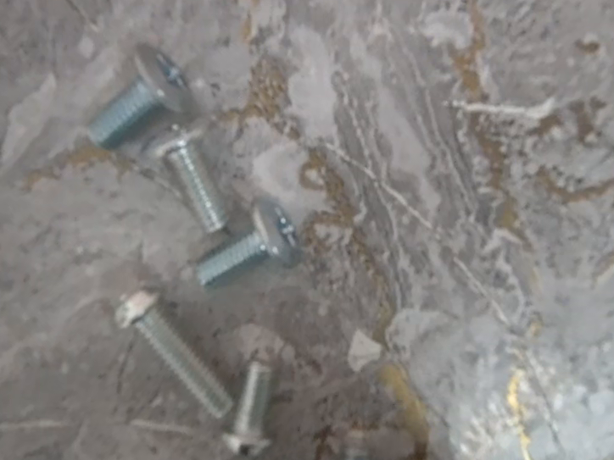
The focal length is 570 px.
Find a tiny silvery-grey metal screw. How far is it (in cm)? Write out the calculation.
Pixel: (142, 312)
Endpoints: (126, 298), (231, 401)
Apparent size = sqrt((231 - 126)^2 + (401 - 298)^2) = 147 px
Actual size: about 2.3 cm
Depth = focal length * actual size / apparent size = 570 * 2.3 / 147 = 8.9 cm
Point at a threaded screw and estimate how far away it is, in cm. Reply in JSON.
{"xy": [266, 241], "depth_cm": 8.4}
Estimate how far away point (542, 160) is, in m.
0.093
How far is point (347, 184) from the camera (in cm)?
9.1
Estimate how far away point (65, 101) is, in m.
0.087
